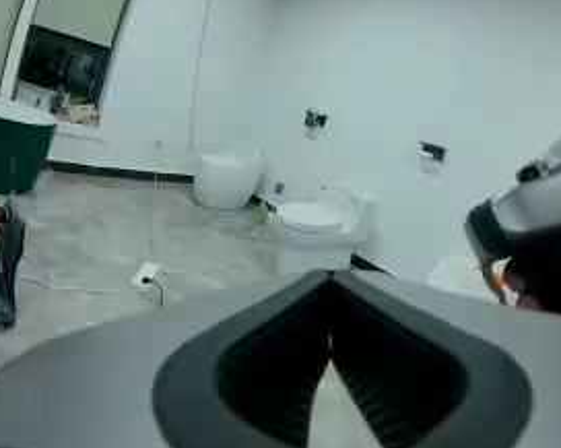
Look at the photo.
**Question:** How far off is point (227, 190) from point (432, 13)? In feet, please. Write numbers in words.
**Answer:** Eight feet

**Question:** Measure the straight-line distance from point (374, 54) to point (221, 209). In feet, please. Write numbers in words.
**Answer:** Six feet

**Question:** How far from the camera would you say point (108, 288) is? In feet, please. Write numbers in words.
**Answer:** Five feet

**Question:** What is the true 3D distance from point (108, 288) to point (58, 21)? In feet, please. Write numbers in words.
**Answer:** Seven feet

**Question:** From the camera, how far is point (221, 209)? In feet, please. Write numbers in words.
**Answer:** Ten feet

